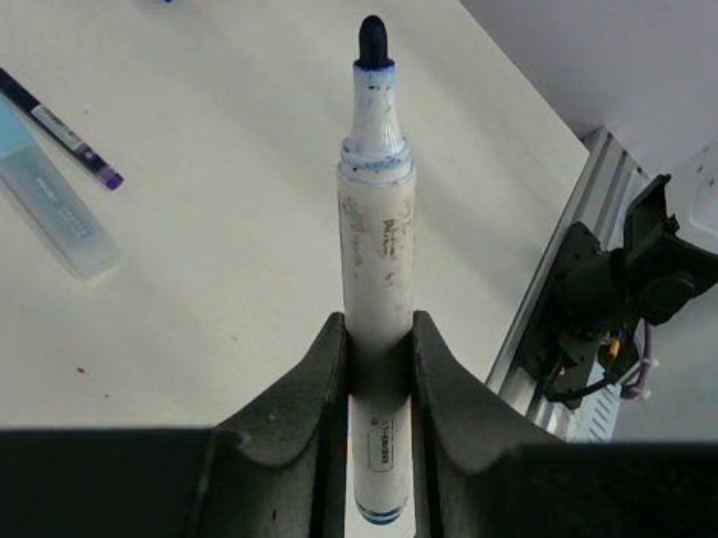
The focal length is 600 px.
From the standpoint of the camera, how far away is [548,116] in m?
0.67

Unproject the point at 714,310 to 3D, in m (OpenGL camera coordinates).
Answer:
(0.430, -0.050, -0.702)

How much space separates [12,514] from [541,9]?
762mm

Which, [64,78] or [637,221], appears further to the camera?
[637,221]

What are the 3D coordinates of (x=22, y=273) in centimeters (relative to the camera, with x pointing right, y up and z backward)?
(-16.5, -0.2, -29.9)

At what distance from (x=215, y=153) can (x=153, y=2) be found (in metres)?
0.12

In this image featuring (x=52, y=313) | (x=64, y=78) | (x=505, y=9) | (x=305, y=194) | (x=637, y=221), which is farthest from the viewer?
(x=505, y=9)

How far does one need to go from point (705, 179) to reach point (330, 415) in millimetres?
391

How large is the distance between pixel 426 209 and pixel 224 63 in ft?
0.62

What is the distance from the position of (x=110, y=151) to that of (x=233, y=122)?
3.54 inches

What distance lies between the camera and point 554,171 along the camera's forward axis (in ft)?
2.06

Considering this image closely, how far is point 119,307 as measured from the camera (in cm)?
31.9

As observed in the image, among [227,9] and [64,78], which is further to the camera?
[227,9]

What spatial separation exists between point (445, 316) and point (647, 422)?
0.795 ft

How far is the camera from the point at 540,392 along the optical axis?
18.67 inches

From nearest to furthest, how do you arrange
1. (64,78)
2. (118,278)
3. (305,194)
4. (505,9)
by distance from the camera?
(118,278) → (64,78) → (305,194) → (505,9)

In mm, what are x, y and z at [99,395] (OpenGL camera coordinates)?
(-126, -61, -297)

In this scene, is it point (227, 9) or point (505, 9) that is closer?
point (227, 9)

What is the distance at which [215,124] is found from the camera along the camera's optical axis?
40.2cm

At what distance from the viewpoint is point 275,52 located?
1.510 feet

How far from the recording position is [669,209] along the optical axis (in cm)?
41.6

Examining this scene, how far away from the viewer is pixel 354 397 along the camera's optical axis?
14.2 cm

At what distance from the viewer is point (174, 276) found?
1.125 ft
